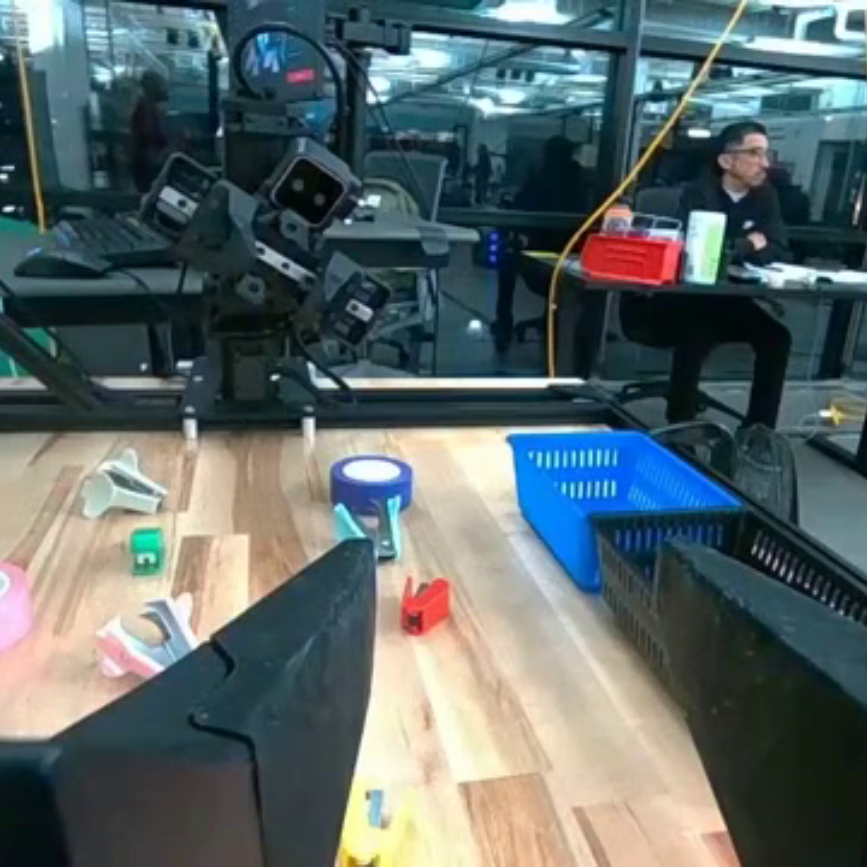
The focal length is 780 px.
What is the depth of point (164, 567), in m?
0.49
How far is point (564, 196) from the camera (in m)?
3.63
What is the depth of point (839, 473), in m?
3.33
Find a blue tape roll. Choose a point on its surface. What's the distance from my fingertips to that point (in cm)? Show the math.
Where the fingertips would meet: at (523, 565), depth ≈ 10.9 cm
Blue tape roll: at (372, 478), depth ≈ 58.3 cm
Ahead = object depth - fingertip depth = 58.3 - 10.9 = 47.4 cm
Right of the fingertips ≈ -6.8 cm
Down from the fingertips ≈ 1.5 cm
Straight-line distance = √(ahead² + right² + down²) = √(47.4² + (-6.8)² + 1.5²) = 47.9 cm
